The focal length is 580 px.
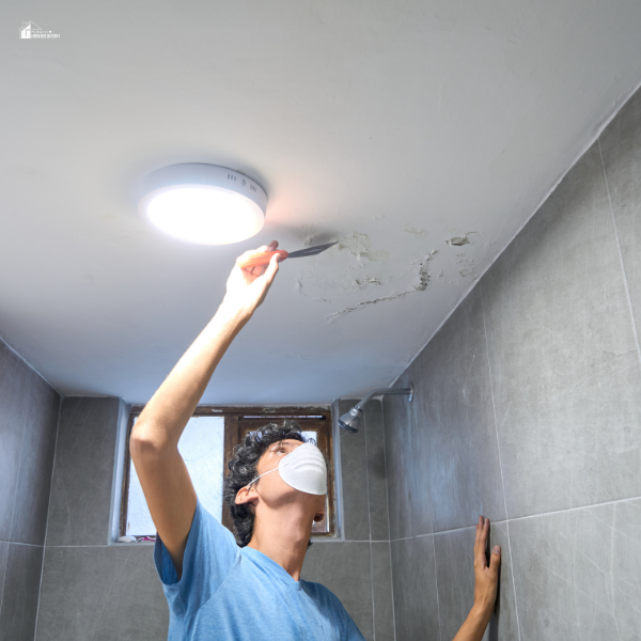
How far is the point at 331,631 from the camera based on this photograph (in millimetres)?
1309

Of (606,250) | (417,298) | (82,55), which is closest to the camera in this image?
(82,55)

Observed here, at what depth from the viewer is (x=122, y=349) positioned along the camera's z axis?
213cm

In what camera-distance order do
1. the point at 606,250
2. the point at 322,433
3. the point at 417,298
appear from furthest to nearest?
the point at 322,433 → the point at 417,298 → the point at 606,250

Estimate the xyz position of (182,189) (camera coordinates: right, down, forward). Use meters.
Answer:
(-0.27, -0.25, 1.11)

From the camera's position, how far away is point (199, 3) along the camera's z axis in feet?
2.58

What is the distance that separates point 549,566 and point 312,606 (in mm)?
526

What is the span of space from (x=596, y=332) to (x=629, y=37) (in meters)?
0.48

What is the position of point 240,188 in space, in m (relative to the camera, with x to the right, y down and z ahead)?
(-0.16, -0.26, 1.13)

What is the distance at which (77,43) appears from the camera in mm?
840

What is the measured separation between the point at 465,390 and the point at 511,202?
2.12 ft

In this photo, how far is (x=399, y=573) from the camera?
253 cm

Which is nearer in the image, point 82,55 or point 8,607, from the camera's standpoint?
point 82,55

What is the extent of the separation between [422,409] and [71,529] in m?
1.66

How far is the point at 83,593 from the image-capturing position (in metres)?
2.51

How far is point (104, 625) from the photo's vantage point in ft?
8.15

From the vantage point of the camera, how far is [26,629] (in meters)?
2.32

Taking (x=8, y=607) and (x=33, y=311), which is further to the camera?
(x=8, y=607)

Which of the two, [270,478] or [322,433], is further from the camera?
[322,433]

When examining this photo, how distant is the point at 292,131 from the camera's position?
1.04 meters

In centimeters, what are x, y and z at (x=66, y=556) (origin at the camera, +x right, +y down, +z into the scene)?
(-112, 104, 255)

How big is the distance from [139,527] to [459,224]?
221 cm

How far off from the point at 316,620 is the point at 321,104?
1.08 m
